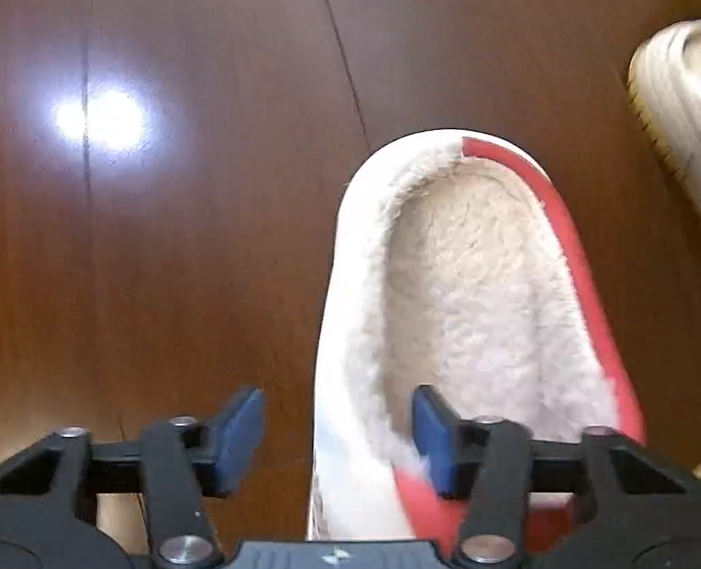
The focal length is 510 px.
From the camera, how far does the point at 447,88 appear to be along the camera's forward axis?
0.25 metres

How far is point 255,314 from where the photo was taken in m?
0.23

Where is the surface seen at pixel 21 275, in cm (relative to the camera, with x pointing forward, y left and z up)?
(24.4, 18.1, 0.5)

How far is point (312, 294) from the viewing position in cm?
23.5

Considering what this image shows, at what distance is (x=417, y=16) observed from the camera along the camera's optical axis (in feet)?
0.86

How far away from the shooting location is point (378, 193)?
0.521ft

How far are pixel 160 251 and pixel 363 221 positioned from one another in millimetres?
128

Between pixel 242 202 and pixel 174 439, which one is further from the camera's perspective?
pixel 242 202

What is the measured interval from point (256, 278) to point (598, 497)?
189mm

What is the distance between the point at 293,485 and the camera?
22.0 cm

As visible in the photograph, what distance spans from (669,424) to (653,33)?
9.31 inches

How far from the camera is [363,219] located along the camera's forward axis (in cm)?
15.7

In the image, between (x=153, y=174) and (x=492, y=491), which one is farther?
(x=153, y=174)

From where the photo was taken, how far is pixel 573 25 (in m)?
0.26

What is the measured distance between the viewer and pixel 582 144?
247mm

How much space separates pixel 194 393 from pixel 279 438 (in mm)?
45

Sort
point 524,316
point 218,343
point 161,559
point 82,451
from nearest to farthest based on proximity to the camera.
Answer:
1. point 161,559
2. point 82,451
3. point 524,316
4. point 218,343

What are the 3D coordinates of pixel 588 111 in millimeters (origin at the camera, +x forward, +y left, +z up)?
(250, -130, 95)

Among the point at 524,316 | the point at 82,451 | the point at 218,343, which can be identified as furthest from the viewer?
the point at 218,343

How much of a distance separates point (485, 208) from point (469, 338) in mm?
44

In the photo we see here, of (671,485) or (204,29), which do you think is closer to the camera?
(671,485)

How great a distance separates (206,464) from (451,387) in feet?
0.28

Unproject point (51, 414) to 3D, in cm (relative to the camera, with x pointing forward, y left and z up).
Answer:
(23.2, 15.6, -6.7)
